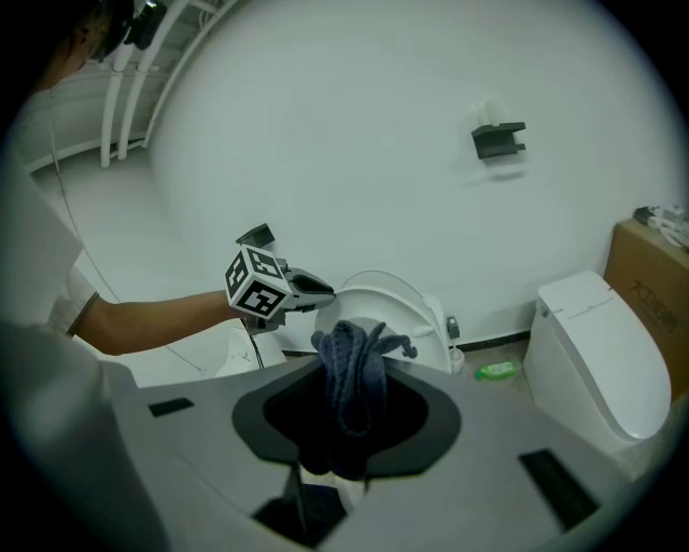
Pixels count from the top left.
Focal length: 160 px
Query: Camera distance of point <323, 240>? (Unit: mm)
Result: About 736 mm from the camera.
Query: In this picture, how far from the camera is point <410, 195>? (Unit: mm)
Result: It's 537 mm away.
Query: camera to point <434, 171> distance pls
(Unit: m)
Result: It's roughly 0.469 m from the lens.
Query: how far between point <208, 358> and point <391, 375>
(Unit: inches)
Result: My estimate is 72.6 in.
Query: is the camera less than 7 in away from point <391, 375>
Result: Yes
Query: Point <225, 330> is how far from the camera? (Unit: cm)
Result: Roughly 136.3 cm.
